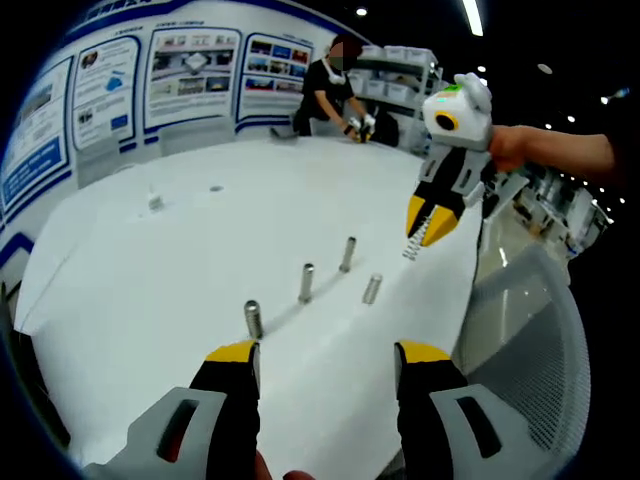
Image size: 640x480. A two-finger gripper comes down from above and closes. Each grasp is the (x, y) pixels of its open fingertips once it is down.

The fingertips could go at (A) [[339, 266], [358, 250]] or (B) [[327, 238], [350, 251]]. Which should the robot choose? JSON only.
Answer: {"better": "A", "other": "finger_hits_object"}

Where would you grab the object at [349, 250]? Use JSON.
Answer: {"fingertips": [[335, 249], [360, 263]]}

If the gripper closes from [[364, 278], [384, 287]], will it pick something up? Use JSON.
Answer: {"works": true}

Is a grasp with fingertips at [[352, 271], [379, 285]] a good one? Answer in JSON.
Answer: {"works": false, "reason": "blocked"}

